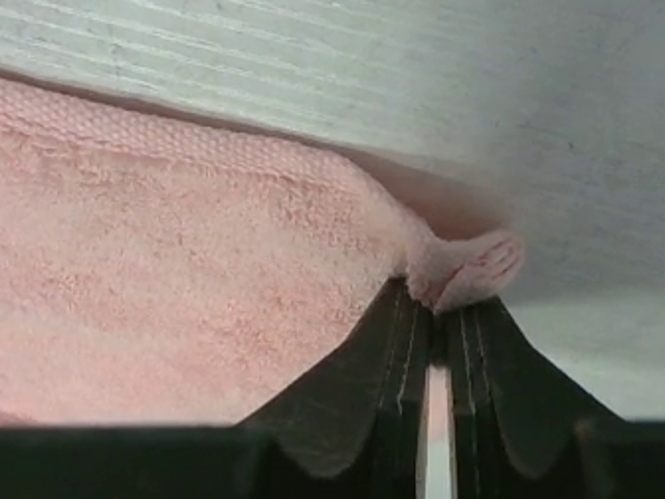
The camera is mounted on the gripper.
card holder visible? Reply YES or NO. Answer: NO
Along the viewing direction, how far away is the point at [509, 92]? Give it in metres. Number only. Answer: 0.103
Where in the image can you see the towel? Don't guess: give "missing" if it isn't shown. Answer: [50, 250]
